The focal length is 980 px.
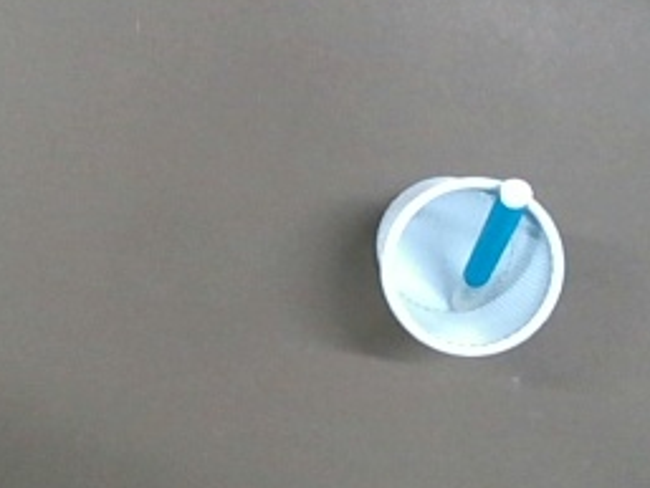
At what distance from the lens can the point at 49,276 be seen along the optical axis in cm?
58.4

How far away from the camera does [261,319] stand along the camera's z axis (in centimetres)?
59.2

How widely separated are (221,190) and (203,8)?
10.8cm

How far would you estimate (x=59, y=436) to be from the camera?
0.596 m

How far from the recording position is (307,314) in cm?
59.3

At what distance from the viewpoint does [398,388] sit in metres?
0.600

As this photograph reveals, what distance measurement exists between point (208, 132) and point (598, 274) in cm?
24.5

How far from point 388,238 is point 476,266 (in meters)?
0.077

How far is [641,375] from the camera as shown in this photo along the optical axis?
0.604m

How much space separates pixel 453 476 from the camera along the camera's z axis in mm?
607

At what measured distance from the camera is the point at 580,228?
59.3 centimetres

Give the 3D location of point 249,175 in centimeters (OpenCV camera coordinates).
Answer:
(-4.6, -4.1, 58.2)

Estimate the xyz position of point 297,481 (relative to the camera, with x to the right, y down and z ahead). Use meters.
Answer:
(-0.018, 0.145, 0.604)

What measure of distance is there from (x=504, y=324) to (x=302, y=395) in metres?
0.141

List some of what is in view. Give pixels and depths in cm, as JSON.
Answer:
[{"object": "pale blue tumbler", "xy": [466, 276], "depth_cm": 55.2}]
